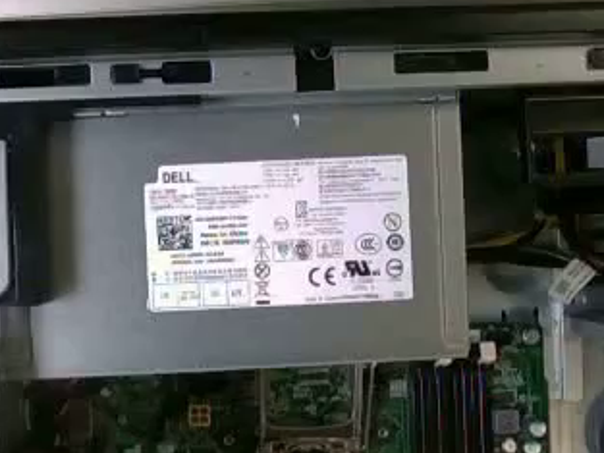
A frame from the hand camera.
distance camera to the point at (x=205, y=168): 22.2 cm
the point at (x=147, y=6) z distance from camera: 37.4 cm
distance from camera to the point at (x=292, y=330): 22.6 cm
